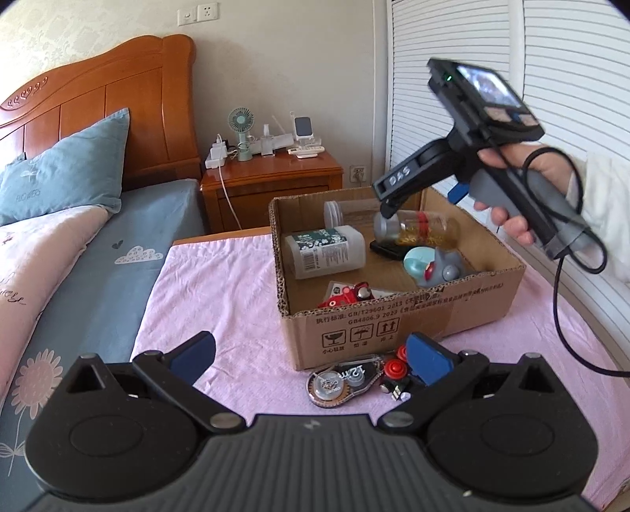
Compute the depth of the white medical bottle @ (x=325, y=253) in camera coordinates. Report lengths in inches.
12.6 in
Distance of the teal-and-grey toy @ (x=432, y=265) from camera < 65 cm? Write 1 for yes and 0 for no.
1
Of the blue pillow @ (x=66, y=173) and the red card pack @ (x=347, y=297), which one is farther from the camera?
the blue pillow
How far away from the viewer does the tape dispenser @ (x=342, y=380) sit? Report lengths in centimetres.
23.9 cm
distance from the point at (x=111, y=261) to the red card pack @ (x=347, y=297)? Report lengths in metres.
0.609 m
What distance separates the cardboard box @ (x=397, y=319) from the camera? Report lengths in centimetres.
24.0 cm
